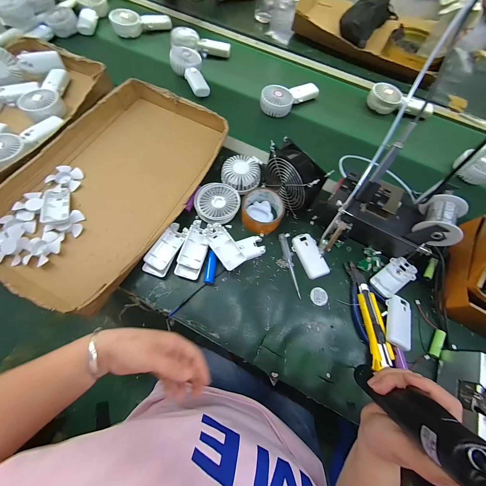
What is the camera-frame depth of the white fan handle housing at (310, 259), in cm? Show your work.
Opposite edges: (298, 235), (319, 277)
Physical size parallel to the image plane ≈ 9.7 cm
Apparent size = sqrt((319 - 298)^2 + (277 - 235)^2) = 47 px
Focal length ≈ 220 px
Depth = focal length * physical size / apparent size = 220 * 9.7 / 47 = 45.4 cm
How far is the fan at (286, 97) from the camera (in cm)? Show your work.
Opposite edges: (259, 98), (318, 95)
Physical size parallel to the image plane ≈ 16.4 cm
Apparent size = sqrt((318 - 259)^2 + (98 - 95)^2) = 59 px
Depth = focal length * physical size / apparent size = 220 * 16.4 / 59 = 61.2 cm
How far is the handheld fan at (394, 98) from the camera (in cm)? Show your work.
Opposite edges: (369, 90), (427, 118)
Physical size parallel to the image plane ≈ 18.5 cm
Apparent size = sqrt((427 - 369)^2 + (118 - 90)^2) = 64 px
Depth = focal length * physical size / apparent size = 220 * 18.5 / 64 = 63.6 cm
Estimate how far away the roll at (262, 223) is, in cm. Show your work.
Opposite edges: (262, 187), (263, 234)
Physical size parallel to the image plane ≈ 9.9 cm
Apparent size = sqrt((263 - 262)^2 + (234 - 187)^2) = 47 px
Depth = focal length * physical size / apparent size = 220 * 9.9 / 47 = 46.3 cm
